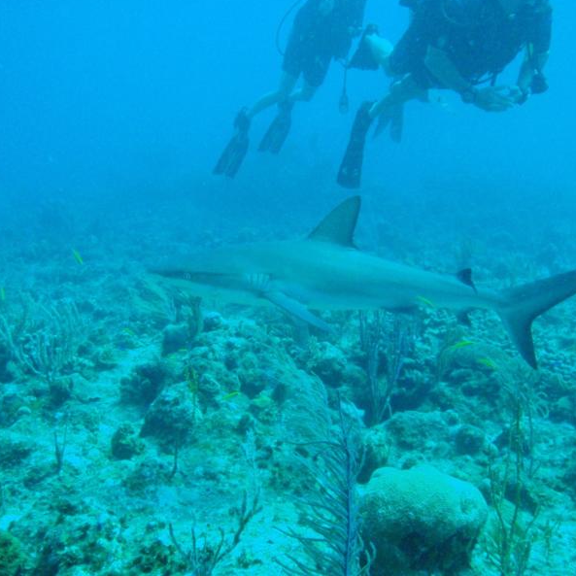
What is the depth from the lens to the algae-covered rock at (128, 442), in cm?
355.1
